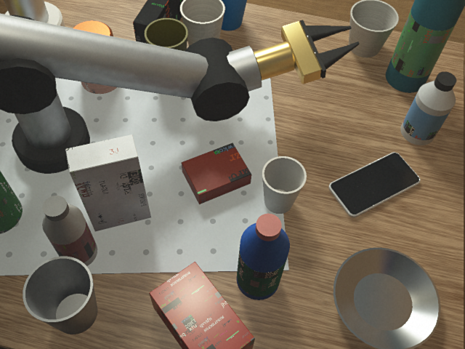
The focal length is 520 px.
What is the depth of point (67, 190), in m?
0.82
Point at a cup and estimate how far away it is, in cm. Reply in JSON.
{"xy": [62, 294], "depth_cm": 71.6}
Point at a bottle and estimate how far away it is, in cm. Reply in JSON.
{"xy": [262, 257], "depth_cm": 62.6}
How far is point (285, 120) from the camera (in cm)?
91.6
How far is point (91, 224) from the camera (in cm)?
79.1
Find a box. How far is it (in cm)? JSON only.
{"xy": [109, 182], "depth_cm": 68.7}
